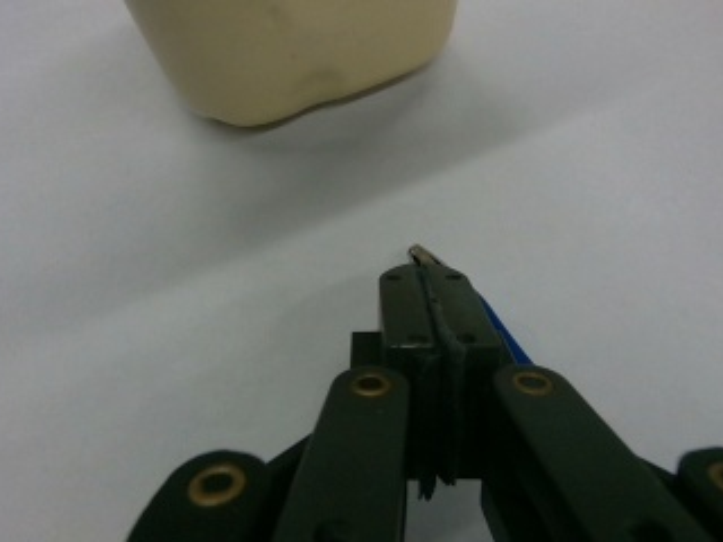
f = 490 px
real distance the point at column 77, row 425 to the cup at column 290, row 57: 95mm.
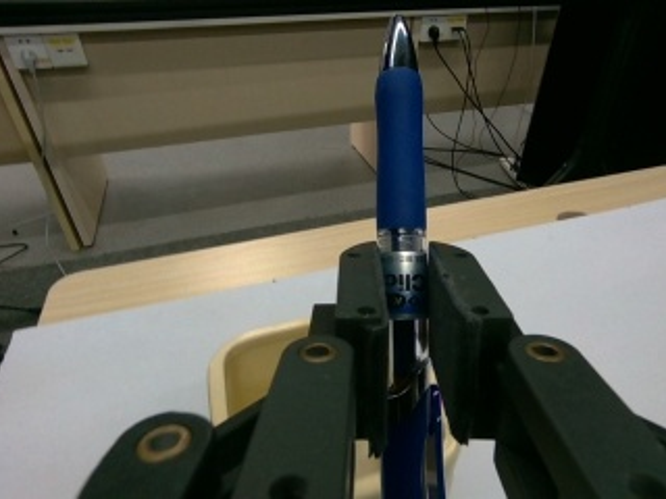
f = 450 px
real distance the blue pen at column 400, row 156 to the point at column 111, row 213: 1990mm.
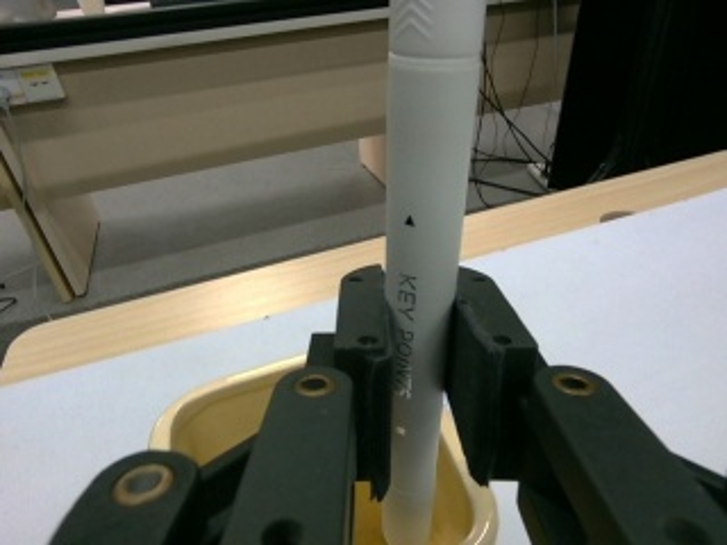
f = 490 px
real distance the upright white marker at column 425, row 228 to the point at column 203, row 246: 1844mm.
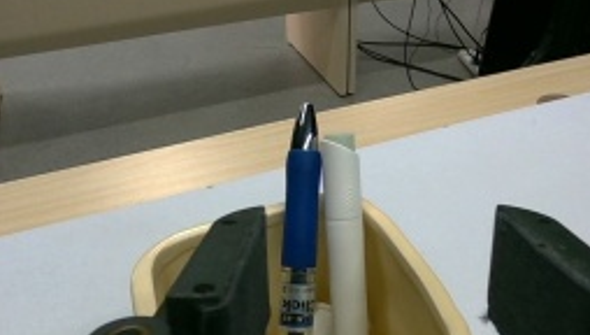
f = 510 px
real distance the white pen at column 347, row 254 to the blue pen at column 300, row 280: 17mm.
